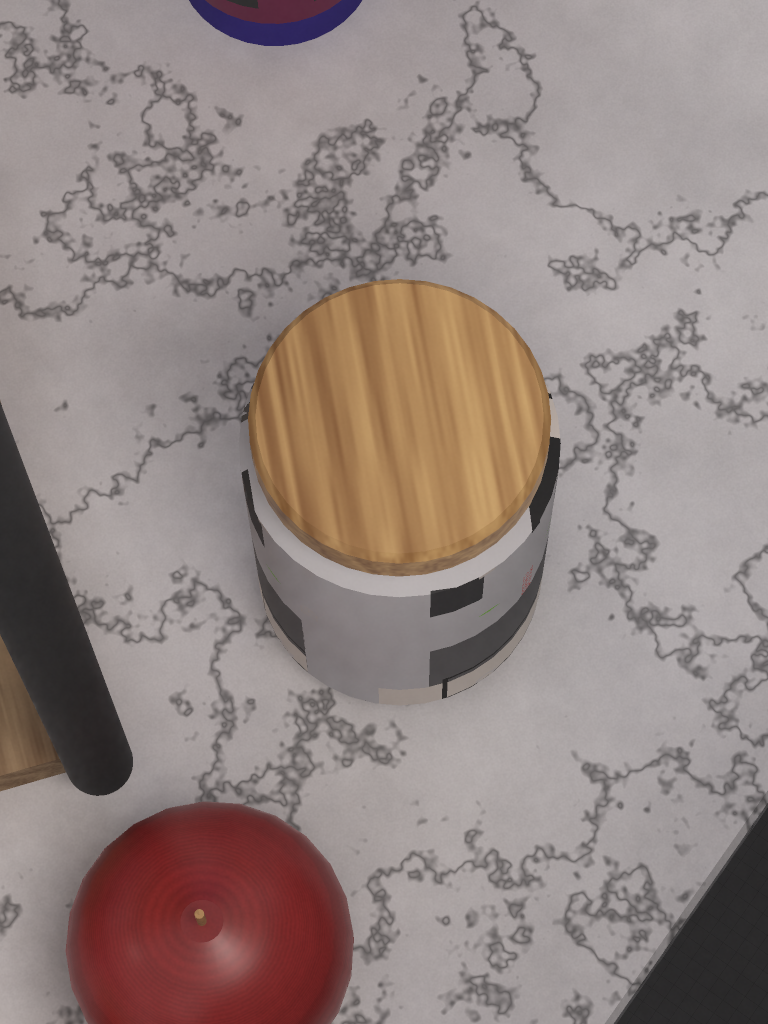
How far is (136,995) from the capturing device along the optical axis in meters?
0.753

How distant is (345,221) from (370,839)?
0.195 metres

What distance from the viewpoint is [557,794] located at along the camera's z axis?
2.744 feet

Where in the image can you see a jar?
[399, 489]

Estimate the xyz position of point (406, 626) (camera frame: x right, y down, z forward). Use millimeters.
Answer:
(6, 30, 762)

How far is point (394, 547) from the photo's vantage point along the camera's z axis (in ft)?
2.359

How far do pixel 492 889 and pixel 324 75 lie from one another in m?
0.265

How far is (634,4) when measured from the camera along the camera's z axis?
3.011ft

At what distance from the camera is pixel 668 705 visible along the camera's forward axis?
2.771 feet

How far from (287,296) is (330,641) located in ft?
0.459

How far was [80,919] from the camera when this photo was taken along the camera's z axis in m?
0.771

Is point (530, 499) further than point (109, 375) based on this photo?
No

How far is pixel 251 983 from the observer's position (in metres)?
0.752

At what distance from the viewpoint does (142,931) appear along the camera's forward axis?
2.474 feet

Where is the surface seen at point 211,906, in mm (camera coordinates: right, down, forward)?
(-45, 103, 754)

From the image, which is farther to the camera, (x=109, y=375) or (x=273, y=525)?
(x=109, y=375)

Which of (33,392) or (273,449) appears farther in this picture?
(33,392)

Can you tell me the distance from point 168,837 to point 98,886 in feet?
0.075
